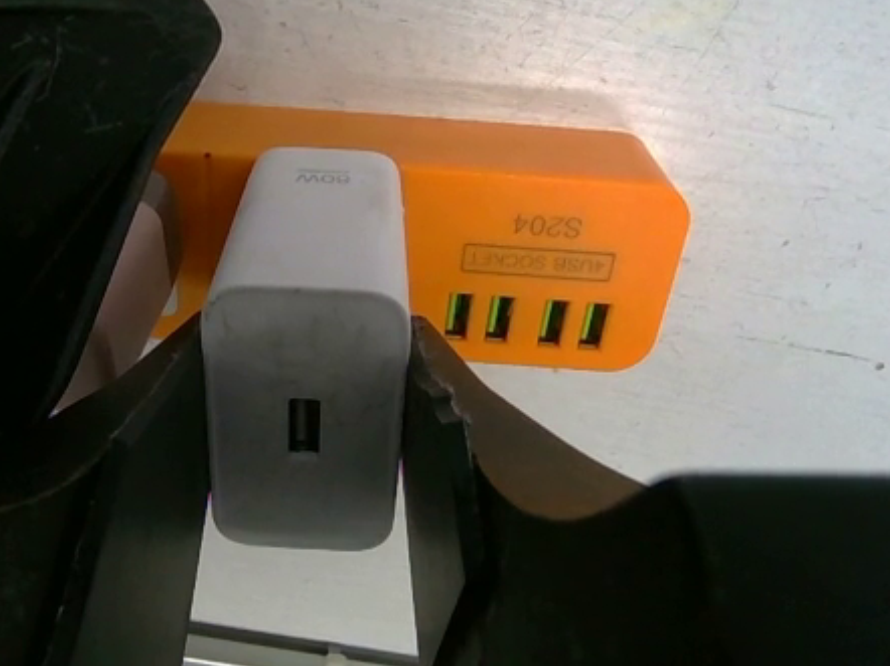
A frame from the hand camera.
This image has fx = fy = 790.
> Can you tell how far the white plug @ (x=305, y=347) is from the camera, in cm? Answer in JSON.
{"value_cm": 12.2}
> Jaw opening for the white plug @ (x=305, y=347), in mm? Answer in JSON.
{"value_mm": 32}
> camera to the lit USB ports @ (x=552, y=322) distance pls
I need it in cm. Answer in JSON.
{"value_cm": 18.1}
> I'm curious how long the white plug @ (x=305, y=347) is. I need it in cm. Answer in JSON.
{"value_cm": 7.6}
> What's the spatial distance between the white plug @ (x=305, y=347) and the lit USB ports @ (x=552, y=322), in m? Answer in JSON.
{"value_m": 0.081}
